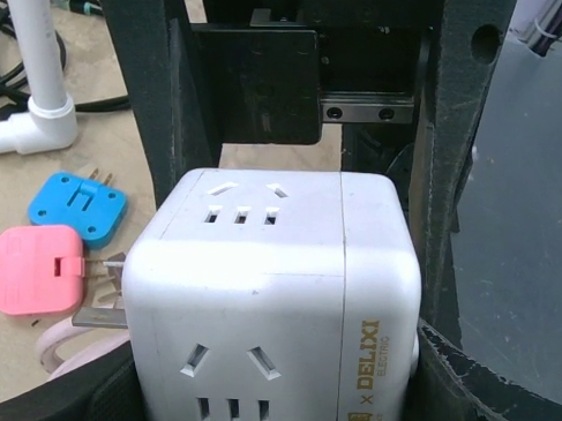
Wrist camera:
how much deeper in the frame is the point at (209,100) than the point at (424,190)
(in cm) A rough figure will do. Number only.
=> 4
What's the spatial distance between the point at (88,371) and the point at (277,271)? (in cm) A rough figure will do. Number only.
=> 4
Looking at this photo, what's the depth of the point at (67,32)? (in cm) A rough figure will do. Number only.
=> 54
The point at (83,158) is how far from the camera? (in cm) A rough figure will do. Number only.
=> 46
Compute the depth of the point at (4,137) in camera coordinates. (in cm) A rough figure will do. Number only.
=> 42
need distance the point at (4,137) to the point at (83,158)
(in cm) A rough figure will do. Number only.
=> 6
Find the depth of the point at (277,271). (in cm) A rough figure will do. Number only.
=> 9
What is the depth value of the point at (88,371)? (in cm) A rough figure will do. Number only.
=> 10
